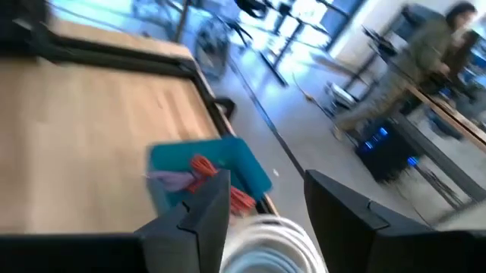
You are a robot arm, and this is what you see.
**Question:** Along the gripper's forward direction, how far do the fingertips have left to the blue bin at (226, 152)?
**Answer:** 34.4 centimetres

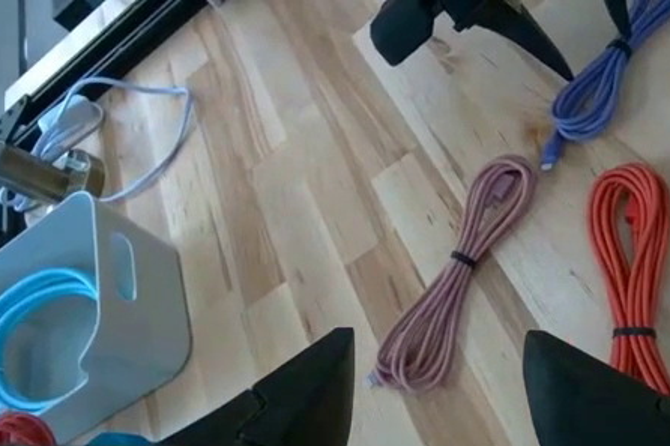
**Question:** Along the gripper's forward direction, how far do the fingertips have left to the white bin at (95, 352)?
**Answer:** 16.5 centimetres

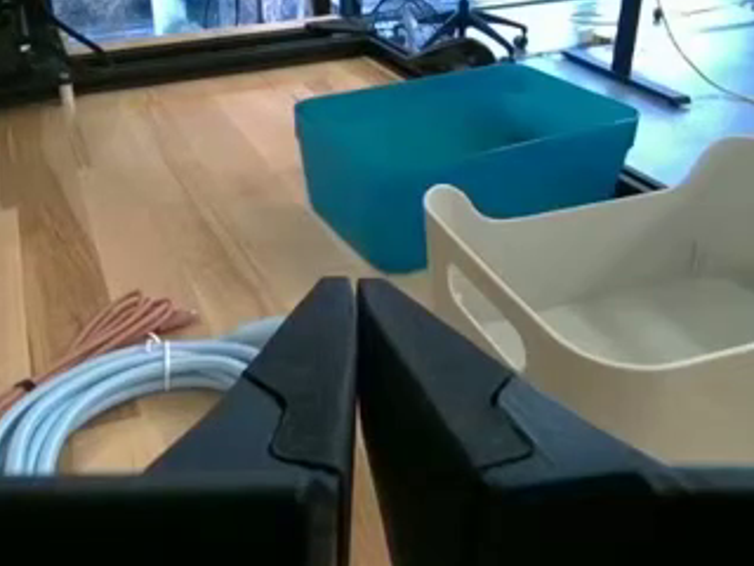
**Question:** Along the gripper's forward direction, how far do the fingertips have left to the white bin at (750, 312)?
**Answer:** 22.9 centimetres

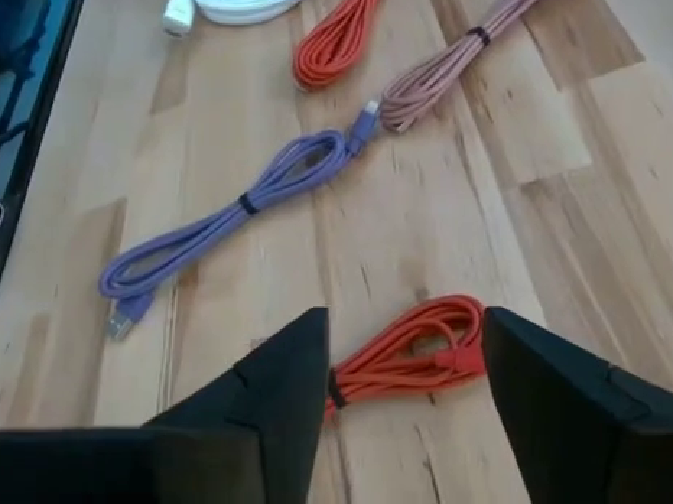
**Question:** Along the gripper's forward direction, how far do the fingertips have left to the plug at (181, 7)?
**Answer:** 29.4 centimetres

